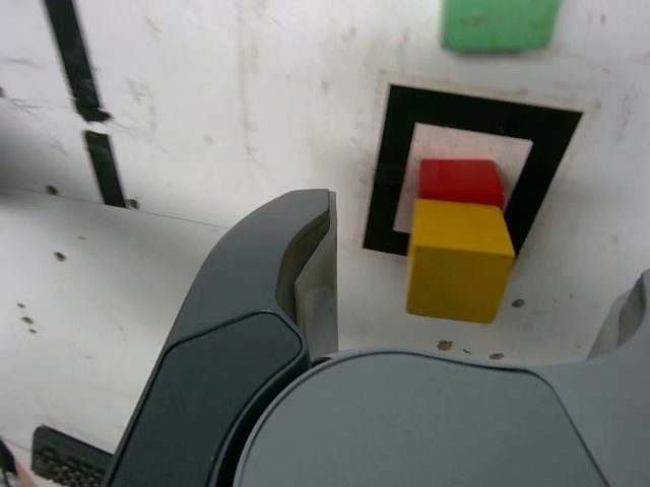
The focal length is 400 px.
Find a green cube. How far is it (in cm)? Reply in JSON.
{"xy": [498, 23], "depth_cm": 14.9}
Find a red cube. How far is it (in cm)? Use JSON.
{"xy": [462, 184], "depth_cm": 19.6}
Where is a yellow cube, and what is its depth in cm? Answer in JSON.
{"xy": [458, 259], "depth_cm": 16.2}
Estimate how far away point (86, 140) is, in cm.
25.8
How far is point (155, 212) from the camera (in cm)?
28.2
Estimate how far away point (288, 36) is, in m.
0.198
